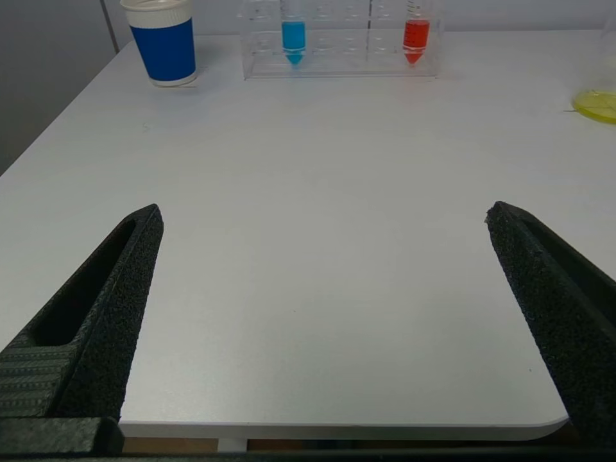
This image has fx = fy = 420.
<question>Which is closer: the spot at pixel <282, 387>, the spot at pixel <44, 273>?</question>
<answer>the spot at pixel <282, 387></answer>
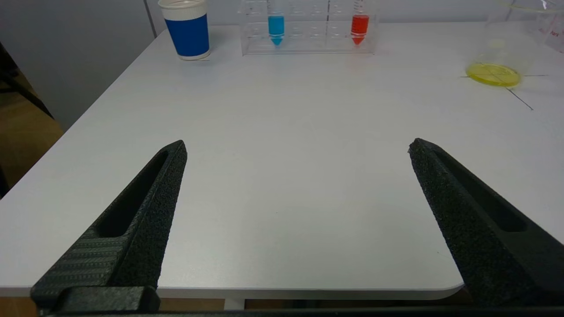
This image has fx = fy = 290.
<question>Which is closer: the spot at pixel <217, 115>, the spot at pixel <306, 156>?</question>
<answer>the spot at pixel <306, 156></answer>
